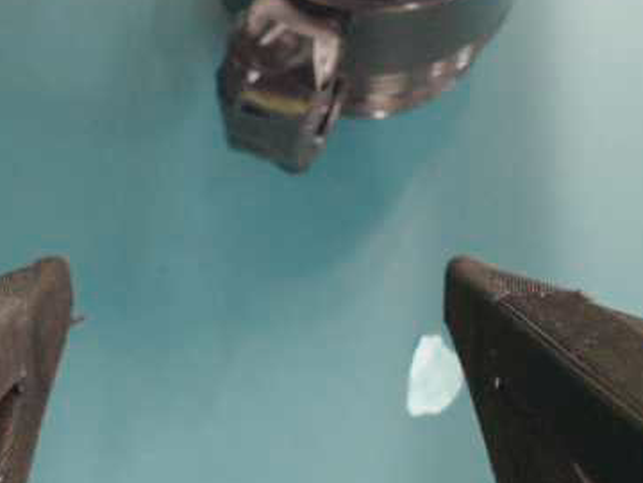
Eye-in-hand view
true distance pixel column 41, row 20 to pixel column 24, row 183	4.4 centimeters
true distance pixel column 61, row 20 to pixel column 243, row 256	7.8 centimeters
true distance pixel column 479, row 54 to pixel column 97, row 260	10.7 centimeters
